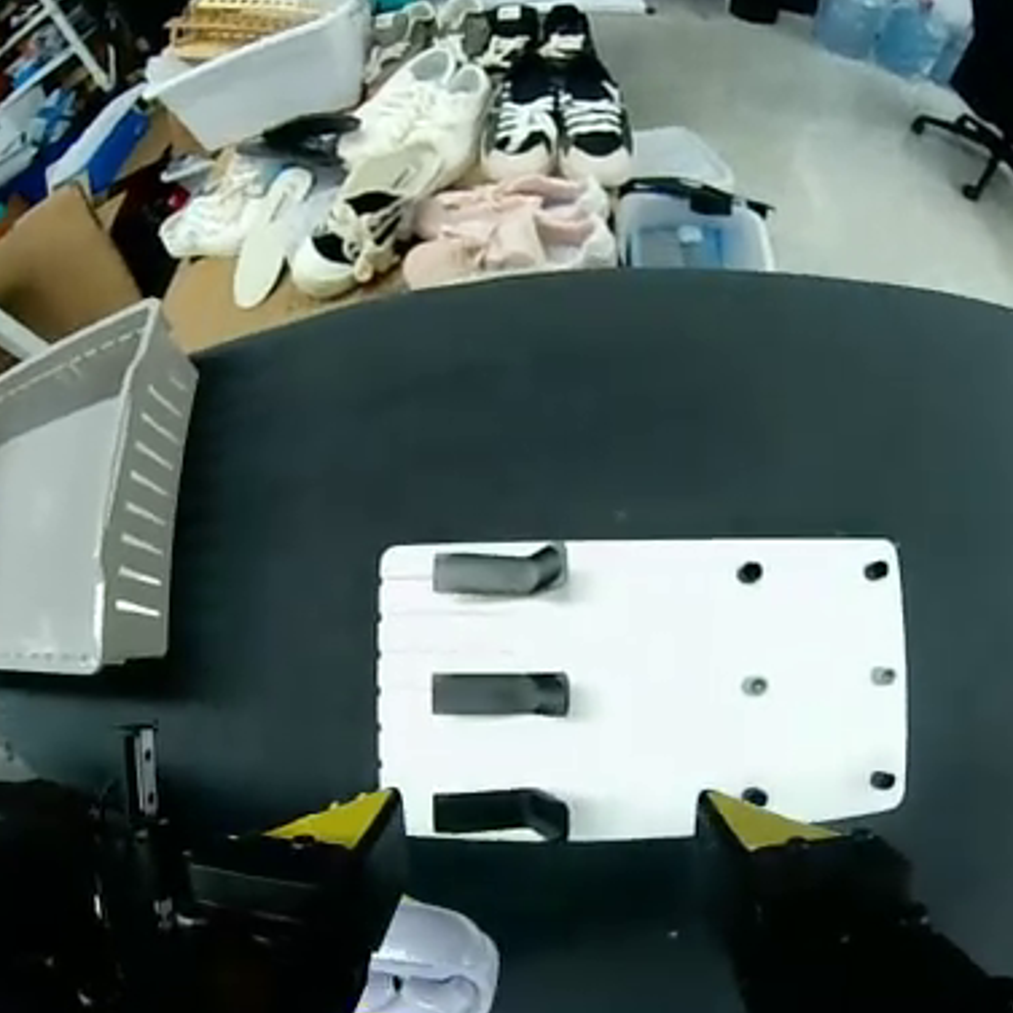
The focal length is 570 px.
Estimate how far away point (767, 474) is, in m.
0.312
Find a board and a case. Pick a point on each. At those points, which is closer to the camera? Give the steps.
Board: at (810, 691), depth ≈ 28.4 cm
Case: at (428, 963), depth ≈ 12.2 cm
Depths: 12.2 < 28.4
Closer: case
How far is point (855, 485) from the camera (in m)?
0.309
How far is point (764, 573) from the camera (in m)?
0.295
